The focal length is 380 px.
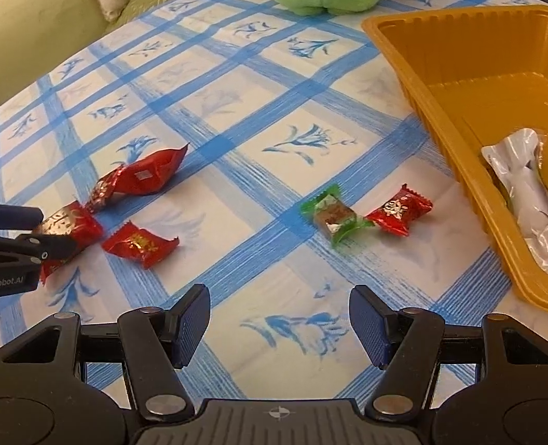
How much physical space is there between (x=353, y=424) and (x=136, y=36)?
0.658m

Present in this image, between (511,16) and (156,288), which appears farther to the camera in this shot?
(511,16)

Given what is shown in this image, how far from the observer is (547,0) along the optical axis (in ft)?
1.539

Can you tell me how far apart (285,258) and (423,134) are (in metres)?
0.149

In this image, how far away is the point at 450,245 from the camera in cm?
21.9

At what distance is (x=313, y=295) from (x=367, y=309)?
110 mm

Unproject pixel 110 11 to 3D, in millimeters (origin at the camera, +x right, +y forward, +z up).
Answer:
(-541, 1054, 685)

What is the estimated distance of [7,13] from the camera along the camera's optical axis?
0.970 metres

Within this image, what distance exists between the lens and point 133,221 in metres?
0.289

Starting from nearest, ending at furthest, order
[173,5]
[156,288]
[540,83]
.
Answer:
1. [156,288]
2. [540,83]
3. [173,5]

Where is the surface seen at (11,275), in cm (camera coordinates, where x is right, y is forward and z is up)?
(-14.2, 17.4, -3.0)

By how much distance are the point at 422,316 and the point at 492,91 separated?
295 millimetres

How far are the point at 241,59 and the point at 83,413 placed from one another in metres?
0.426

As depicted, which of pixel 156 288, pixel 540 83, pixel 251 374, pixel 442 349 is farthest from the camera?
pixel 540 83

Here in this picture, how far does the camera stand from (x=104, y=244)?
0.837 feet

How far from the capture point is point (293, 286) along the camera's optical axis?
22.6 cm

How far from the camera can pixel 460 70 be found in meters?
0.304

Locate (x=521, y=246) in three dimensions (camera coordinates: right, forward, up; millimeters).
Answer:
(100, 135, -11)

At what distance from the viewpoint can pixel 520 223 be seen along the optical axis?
194 mm

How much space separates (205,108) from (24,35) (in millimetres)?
1159

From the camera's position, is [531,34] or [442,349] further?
[531,34]

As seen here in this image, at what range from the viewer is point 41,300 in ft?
0.839

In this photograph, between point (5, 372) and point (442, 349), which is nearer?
point (5, 372)
